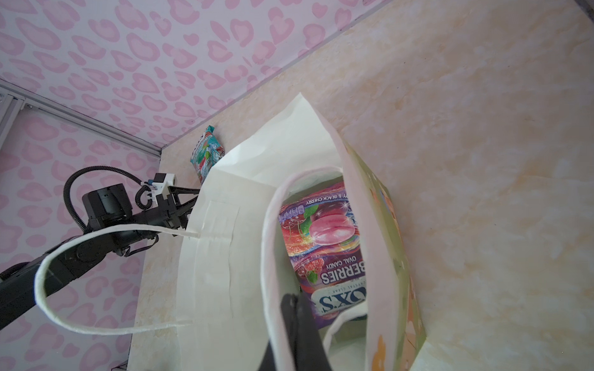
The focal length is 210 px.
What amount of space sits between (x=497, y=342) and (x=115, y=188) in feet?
2.190

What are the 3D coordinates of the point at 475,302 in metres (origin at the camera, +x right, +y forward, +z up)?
(0.228, 0.277, -0.141)

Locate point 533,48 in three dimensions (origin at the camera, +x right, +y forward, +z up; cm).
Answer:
(34.3, 31.4, 18.7)

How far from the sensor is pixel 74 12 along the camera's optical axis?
1.520 feet

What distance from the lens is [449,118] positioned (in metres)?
0.347

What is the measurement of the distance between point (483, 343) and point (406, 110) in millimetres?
333

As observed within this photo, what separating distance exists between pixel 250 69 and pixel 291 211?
513mm

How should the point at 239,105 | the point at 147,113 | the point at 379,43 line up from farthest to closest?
the point at 147,113 → the point at 239,105 → the point at 379,43

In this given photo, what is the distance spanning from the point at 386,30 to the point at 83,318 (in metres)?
1.096

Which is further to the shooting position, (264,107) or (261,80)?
(261,80)

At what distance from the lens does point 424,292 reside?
30.7cm

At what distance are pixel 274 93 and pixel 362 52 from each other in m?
0.242

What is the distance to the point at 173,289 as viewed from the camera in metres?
0.605

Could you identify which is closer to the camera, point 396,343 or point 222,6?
point 396,343

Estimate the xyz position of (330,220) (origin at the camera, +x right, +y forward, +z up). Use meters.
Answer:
(0.039, 0.254, -0.039)

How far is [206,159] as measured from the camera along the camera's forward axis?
2.037 ft

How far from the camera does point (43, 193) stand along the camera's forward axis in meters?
0.621

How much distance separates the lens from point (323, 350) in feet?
0.211

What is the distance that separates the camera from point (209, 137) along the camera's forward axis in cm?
64.5

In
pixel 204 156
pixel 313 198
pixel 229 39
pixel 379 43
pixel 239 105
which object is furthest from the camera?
pixel 239 105

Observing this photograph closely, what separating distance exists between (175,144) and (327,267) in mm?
816

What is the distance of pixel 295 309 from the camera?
0.269 ft

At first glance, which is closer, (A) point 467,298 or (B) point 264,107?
(A) point 467,298
